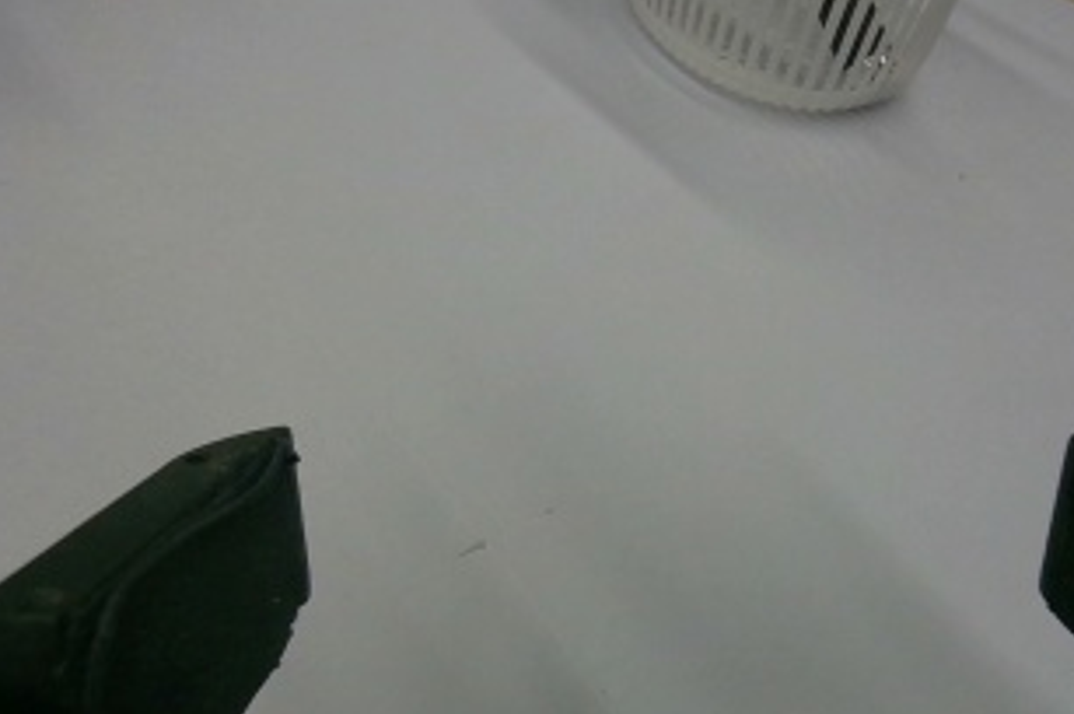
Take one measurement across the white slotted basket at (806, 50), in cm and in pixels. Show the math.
Physical span ≈ 9.4 cm
Opposite edges: (666, 50), (928, 50)
Span in pixels = 928 - 666 = 262 px
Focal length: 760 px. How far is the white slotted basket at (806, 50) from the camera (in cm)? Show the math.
Distance from the camera = focal length × physical span / span in pixels = 760 × 9.4 / 262 = 27.3 cm
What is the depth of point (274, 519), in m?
0.076
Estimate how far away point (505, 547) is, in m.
0.170
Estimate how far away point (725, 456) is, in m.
0.190
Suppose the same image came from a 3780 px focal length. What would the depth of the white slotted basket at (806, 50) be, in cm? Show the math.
Distance from the camera = focal length × physical span / span in pixels = 3780 × 9.4 / 262 = 135.6 cm
